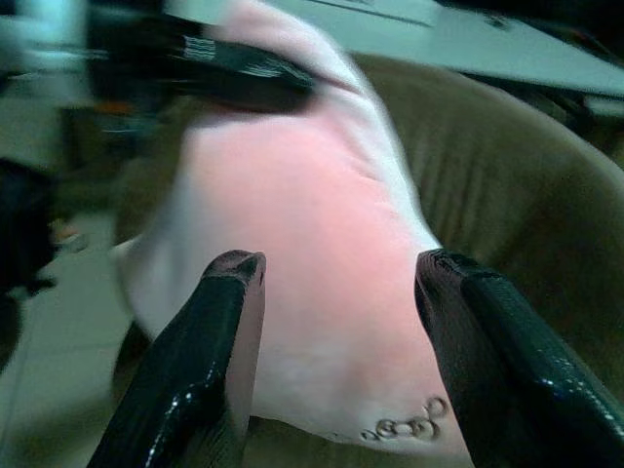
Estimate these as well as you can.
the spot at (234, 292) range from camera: 7.3 cm
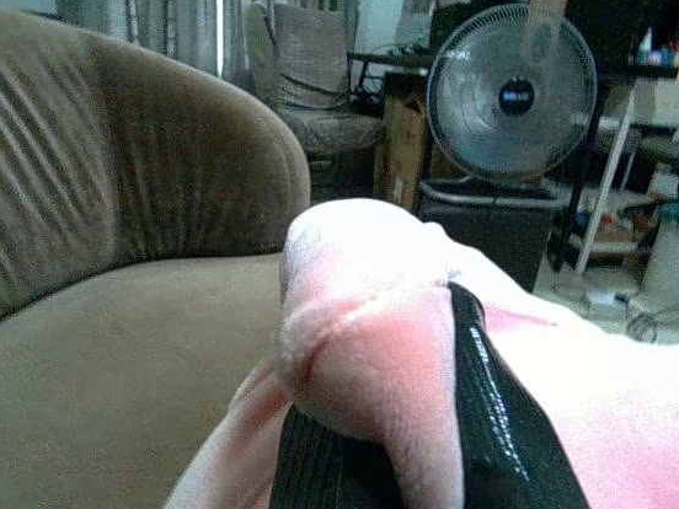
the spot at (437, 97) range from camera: 136.0 cm
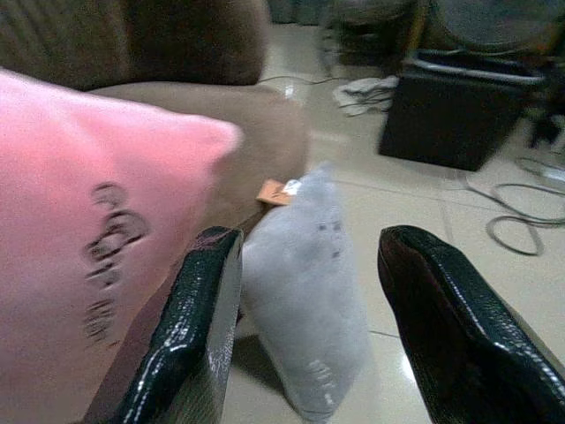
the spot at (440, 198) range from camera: 115.4 cm
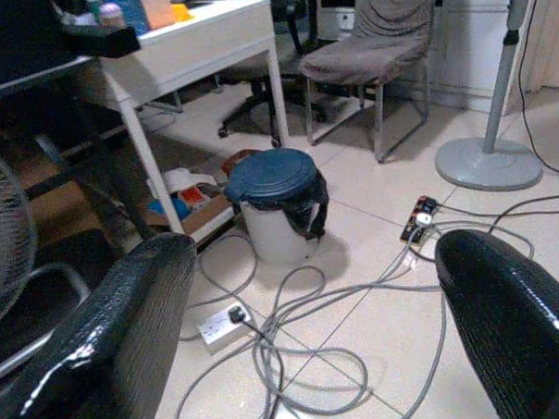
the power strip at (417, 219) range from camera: 119.0 cm
